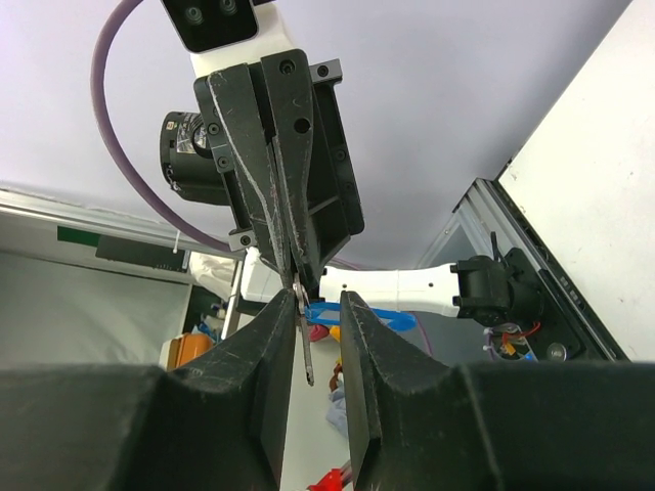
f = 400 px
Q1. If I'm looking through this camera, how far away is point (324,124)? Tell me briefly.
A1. In camera coordinates, point (324,124) has a depth of 22.4cm.

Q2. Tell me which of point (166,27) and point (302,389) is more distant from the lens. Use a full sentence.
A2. In this photo, of point (166,27) and point (302,389), the more distant one is point (302,389).

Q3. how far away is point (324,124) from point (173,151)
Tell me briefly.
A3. As the crow flies, point (173,151) to point (324,124) is 12.6cm.

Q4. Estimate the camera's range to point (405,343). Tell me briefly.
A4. The camera sees point (405,343) at a depth of 9.2cm.

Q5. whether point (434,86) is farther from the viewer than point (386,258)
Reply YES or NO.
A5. NO

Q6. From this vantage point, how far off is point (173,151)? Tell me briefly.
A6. By my estimate, point (173,151) is 28.8cm from the camera.

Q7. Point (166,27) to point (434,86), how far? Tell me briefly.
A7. The distance from point (166,27) to point (434,86) is 41.6cm.

